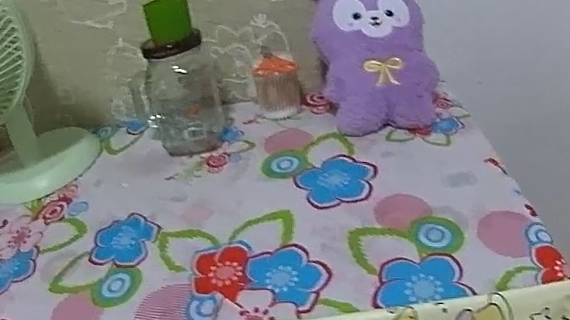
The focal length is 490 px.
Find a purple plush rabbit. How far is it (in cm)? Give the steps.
Position in the image: (367, 26)
Edges: (324, 60), (423, 40)
Apparent span = sqrt((423 - 324)^2 + (60 - 40)^2) = 101 px
True span: about 12.0 cm
Depth = focal length * true span / apparent span = 490 * 12.0 / 101 = 58.2 cm
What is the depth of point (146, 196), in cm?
51.7
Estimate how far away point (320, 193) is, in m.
0.478
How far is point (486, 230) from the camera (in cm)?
40.1
